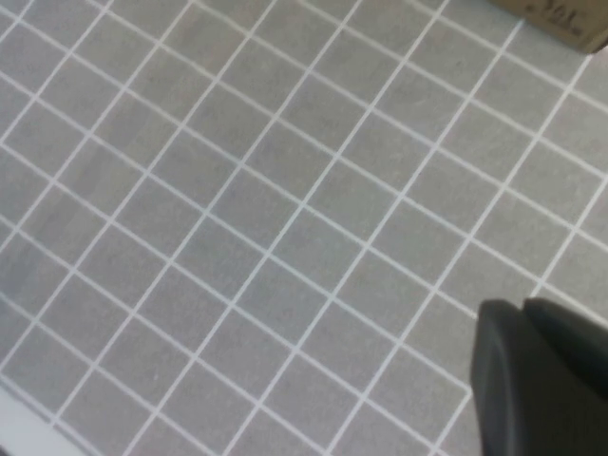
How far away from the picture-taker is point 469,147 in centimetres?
36.2

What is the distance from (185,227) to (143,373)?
0.093 metres

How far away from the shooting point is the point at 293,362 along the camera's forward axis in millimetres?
344

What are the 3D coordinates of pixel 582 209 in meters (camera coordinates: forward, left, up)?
(0.349, -0.173, 0.016)

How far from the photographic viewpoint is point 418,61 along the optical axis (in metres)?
0.376

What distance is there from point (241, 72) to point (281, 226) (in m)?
0.109

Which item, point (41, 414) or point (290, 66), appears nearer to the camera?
point (41, 414)

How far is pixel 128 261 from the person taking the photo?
363mm

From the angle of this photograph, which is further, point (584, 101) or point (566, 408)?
point (584, 101)

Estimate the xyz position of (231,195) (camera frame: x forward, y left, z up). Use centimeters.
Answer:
(36.7, 4.1, 2.6)

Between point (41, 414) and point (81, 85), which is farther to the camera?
point (81, 85)

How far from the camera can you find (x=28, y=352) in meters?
0.357

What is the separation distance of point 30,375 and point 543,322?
335 mm

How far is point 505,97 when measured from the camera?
0.367 metres

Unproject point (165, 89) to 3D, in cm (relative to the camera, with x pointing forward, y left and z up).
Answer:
(38.4, 8.7, 9.7)

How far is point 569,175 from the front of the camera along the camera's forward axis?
13.91 inches

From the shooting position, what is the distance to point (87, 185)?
0.375m

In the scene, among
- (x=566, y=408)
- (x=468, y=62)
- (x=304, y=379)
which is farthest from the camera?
(x=468, y=62)

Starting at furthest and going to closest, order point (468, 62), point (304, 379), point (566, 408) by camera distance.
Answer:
point (468, 62), point (304, 379), point (566, 408)

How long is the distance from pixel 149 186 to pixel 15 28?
15.3 centimetres

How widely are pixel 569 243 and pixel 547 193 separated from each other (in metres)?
0.033

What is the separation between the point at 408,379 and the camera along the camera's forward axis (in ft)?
1.105

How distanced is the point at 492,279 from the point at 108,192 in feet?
0.811
